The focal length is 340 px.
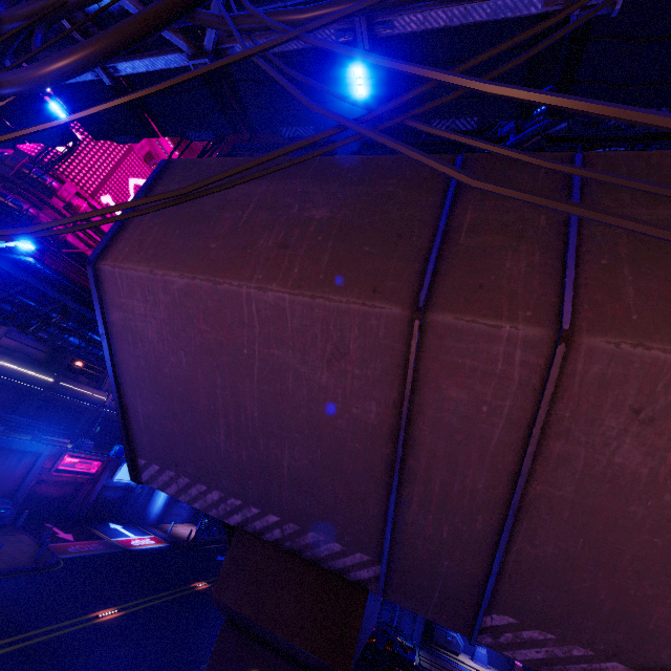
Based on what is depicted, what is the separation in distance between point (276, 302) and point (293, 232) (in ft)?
3.84

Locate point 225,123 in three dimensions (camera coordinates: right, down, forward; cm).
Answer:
(-404, -784, 1238)

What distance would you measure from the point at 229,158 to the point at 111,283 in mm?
3141

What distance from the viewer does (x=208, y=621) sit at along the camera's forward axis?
18.4 m

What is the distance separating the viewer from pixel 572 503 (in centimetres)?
380

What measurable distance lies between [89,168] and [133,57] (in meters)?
26.7

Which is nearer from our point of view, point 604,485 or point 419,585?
point 604,485

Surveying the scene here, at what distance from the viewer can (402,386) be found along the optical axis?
13.9 ft

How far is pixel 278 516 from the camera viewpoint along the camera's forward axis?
5.96 m

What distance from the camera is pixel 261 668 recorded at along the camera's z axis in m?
5.78

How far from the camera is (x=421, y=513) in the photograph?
4.68 metres

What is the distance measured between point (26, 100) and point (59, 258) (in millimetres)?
12710

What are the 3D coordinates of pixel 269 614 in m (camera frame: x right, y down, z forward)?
(-1.12, 4.80, 5.76)

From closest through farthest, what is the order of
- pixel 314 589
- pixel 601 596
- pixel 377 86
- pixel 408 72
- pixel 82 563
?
pixel 408 72
pixel 601 596
pixel 314 589
pixel 82 563
pixel 377 86

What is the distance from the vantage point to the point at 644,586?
148 inches

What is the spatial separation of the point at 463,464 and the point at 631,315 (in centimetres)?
241

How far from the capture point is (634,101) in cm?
802

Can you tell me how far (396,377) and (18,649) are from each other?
18205mm

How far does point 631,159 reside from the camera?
409 centimetres

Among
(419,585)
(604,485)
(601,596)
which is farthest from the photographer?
(419,585)

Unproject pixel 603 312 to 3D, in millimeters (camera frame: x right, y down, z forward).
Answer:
(2673, -225, 3348)

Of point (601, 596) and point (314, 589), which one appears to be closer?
point (601, 596)

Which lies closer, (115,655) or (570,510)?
(570,510)
